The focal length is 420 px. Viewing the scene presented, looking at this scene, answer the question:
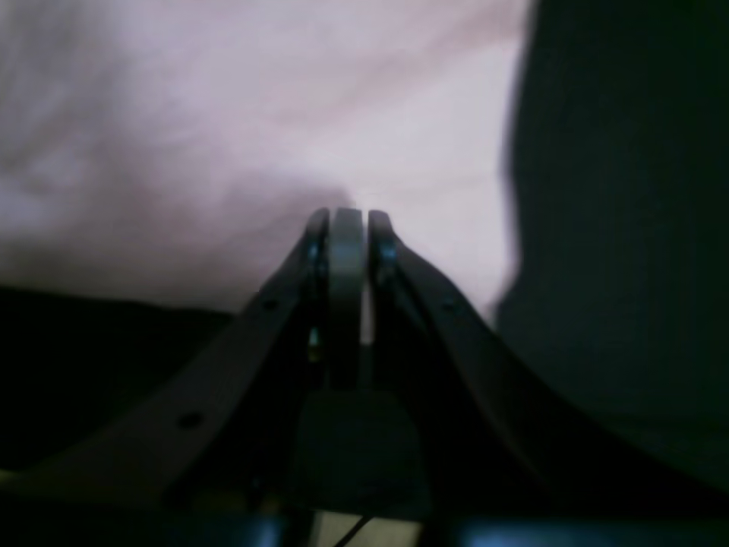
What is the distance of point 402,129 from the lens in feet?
0.482

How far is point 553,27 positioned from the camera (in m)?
0.145

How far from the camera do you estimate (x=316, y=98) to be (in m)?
0.145

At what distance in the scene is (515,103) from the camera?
0.484ft

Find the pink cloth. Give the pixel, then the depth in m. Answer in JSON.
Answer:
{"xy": [211, 137], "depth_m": 0.145}

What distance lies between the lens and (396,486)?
16.8 centimetres

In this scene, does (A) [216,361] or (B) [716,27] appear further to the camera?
(B) [716,27]

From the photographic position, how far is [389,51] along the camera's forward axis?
5.64 inches

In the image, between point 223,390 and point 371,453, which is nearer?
point 223,390

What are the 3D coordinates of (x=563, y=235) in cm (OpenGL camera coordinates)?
(7.3, 1.4, -15.4)

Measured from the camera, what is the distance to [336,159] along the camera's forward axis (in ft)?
0.486

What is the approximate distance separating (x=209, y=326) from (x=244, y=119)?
0.078 metres

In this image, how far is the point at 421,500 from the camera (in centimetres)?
17.0

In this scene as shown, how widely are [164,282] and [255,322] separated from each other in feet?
0.313

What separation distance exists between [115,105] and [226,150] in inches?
1.59

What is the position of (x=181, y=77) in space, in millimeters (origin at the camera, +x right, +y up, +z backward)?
(-64, 68, -142)

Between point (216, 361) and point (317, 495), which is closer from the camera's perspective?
point (216, 361)

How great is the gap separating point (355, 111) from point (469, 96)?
1.58 inches
